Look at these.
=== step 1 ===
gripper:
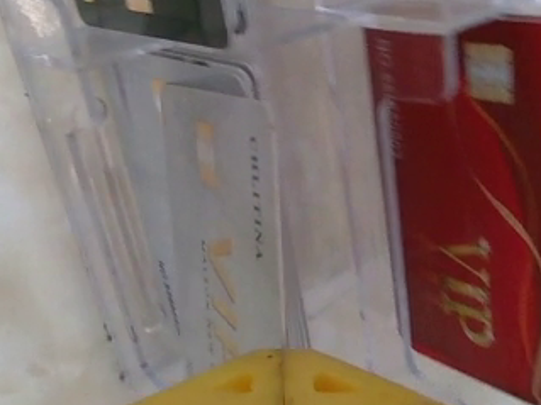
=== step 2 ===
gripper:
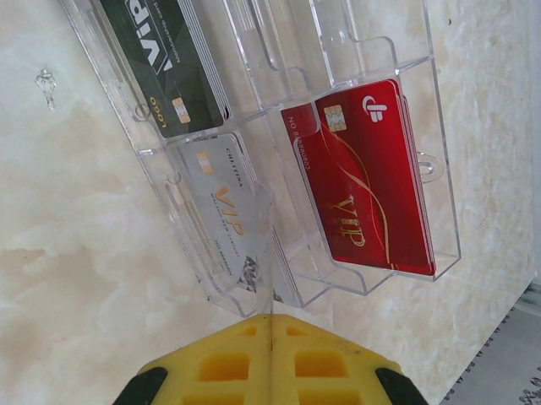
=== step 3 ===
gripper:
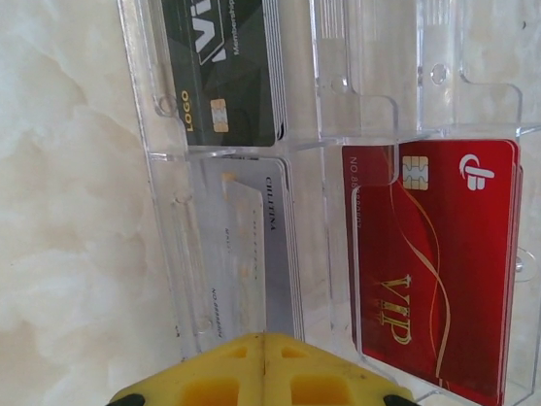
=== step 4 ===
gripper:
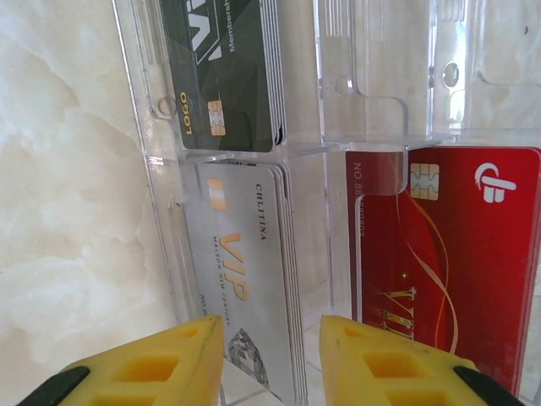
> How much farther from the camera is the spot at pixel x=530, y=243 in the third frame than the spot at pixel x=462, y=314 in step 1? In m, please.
0.180 m
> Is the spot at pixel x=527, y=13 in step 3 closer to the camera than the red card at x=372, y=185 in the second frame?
No
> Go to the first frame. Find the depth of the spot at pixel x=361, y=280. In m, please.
0.226 m
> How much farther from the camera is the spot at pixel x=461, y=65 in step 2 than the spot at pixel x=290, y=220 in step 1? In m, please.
0.119 m
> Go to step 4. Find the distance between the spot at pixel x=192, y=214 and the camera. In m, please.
0.132 m
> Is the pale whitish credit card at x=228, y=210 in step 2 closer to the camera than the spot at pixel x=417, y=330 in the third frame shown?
No
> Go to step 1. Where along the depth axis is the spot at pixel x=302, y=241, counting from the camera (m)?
0.205 m
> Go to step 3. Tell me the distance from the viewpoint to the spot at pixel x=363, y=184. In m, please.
0.134 m
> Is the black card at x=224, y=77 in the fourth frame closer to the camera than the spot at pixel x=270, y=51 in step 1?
Yes
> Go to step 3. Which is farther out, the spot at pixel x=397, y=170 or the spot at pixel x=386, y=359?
The spot at pixel x=386, y=359
